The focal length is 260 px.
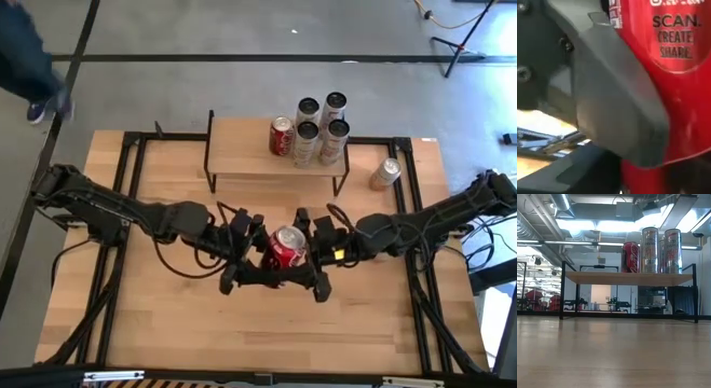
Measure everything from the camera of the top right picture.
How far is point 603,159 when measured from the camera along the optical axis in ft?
0.270

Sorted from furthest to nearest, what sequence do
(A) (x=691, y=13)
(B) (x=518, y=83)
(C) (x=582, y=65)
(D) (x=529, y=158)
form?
(D) (x=529, y=158)
(B) (x=518, y=83)
(C) (x=582, y=65)
(A) (x=691, y=13)

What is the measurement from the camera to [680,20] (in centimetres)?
6.0

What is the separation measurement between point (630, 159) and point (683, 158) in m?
0.014

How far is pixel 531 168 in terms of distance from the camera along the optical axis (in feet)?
1.862

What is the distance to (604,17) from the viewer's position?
8.2cm

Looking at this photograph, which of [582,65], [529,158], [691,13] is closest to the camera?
[691,13]

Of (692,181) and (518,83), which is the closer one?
(692,181)

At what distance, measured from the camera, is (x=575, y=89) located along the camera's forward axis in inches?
3.39

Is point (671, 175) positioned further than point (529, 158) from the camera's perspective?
No

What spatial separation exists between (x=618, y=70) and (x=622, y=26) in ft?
0.041

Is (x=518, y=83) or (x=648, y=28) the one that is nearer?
(x=648, y=28)

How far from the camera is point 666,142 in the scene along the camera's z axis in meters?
0.061

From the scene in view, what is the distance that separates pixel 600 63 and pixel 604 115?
0.015 meters

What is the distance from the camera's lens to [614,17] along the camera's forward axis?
2.90 inches

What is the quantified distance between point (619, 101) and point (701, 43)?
0.084 feet

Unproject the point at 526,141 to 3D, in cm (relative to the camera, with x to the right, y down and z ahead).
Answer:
(-17.7, 9.3, 59.5)

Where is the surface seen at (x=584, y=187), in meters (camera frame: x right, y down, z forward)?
(-0.007, 0.024, 0.072)

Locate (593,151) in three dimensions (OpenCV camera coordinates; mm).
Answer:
(-6, 17, 82)

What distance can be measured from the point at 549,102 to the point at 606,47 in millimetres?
41

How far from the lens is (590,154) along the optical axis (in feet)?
0.265

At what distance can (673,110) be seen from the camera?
65mm

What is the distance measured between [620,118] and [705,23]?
1.28 inches
